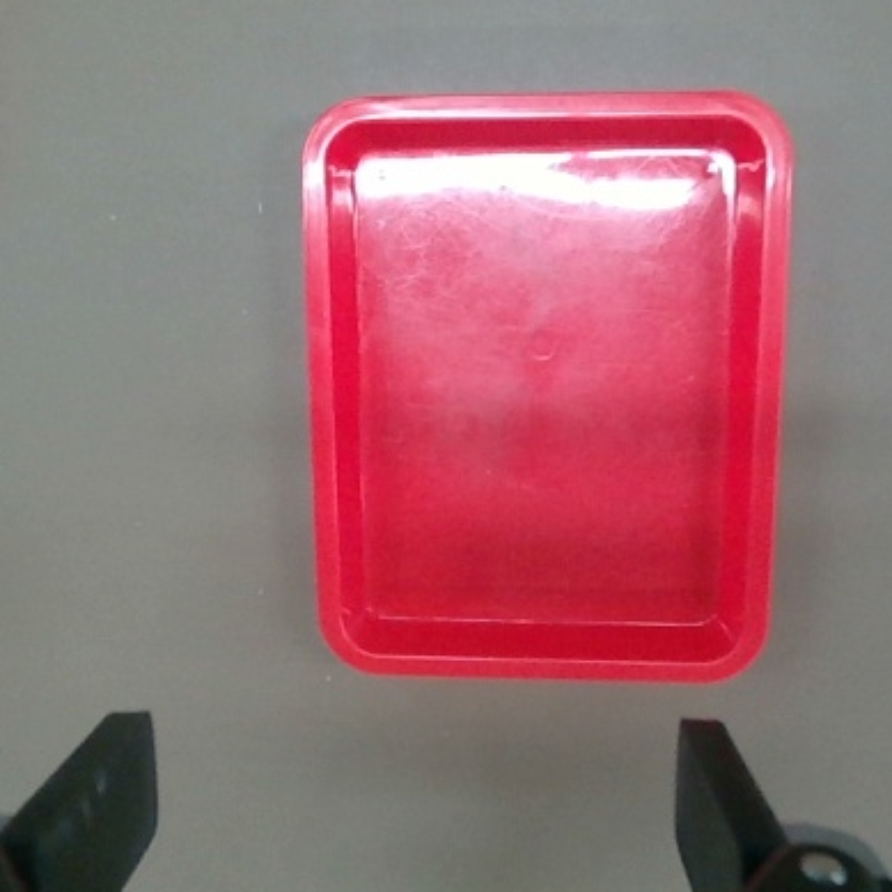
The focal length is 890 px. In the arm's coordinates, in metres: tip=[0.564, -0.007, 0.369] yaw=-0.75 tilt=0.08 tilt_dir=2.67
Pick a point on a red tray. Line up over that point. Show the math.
Red tray: pixel (549, 274)
Where the gripper would land: (509, 429)
Gap right in the image ≈ 0.022 m
Gap up in the image ≈ 0.092 m
Image right, in the arm's axes = (cos(yaw), sin(yaw)) = (cos(-0.75), sin(-0.75)) = (0.732, -0.682)
Image up, in the arm's axes = (-sin(yaw), cos(yaw)) = (0.682, 0.732)
Move = gap right * image right + gap up * image up = 0.022 * (0.732, -0.682) + 0.092 * (0.682, 0.732) = (0.079, 0.052) m
Goal = tip + move = (0.564, -0.007) + (0.079, 0.052) = (0.643, 0.045) m
Length of the move = sqrt(0.079^2 + 0.052^2) = 0.095 m
Already lined up (within 0.02 m)? 0.095 >= 0.02, so no
